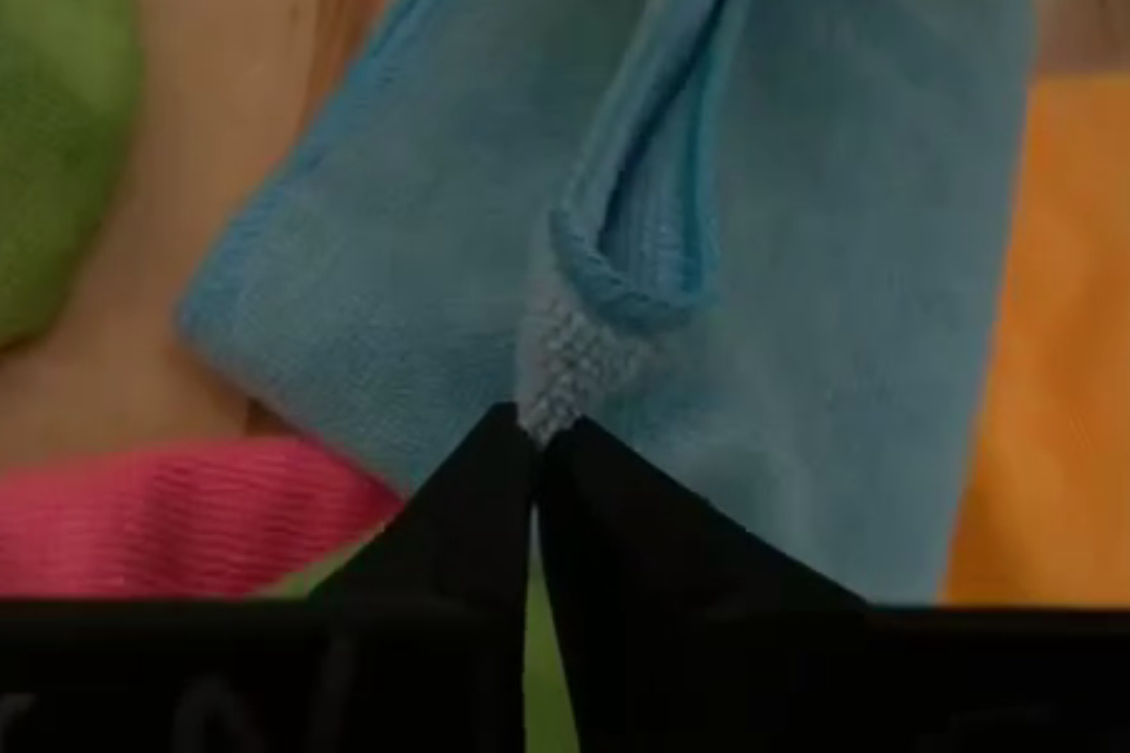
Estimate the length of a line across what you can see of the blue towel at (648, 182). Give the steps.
True size ≈ 14.6 cm
Endpoints: (327, 108), (999, 264)
Size in the image = √((999 − 327)² + (264 − 108)²) = 690 px
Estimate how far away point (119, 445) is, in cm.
13.3
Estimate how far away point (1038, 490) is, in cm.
20.0
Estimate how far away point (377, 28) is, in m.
0.17
